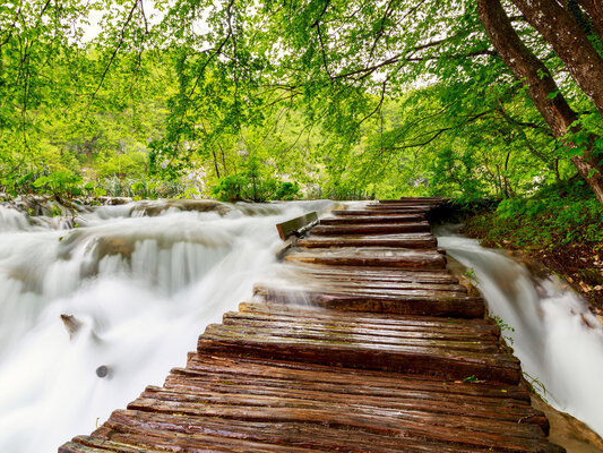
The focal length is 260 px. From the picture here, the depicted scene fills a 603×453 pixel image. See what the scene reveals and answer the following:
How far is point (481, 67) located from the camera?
14.0ft

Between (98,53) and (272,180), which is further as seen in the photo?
(272,180)

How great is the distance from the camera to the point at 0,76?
3151 millimetres

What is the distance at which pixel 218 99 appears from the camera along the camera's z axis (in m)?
4.02

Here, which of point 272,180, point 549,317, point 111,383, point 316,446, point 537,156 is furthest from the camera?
point 272,180

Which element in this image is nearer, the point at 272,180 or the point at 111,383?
the point at 111,383

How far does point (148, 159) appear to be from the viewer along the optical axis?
3549 millimetres

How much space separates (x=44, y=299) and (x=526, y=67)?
7292 mm

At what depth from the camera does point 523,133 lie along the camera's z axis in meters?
4.35

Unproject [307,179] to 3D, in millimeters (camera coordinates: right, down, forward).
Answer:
(125, -1106, 6043)

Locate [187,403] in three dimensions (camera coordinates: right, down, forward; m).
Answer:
(-0.61, 0.94, 1.36)

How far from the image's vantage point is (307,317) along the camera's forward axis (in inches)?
81.0

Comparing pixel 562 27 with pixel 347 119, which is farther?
pixel 347 119

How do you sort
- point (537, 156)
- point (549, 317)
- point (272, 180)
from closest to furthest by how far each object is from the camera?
point (549, 317)
point (537, 156)
point (272, 180)

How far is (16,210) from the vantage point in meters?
6.40

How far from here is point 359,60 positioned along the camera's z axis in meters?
5.15

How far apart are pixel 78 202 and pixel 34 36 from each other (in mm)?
6446

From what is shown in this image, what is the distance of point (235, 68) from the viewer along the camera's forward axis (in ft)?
13.1

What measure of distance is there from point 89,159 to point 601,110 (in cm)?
3604

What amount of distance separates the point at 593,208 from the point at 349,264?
410cm

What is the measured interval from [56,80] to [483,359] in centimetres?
631

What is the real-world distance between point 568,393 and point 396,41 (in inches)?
236

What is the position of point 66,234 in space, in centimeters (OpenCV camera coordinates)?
(-513, 18, 558)
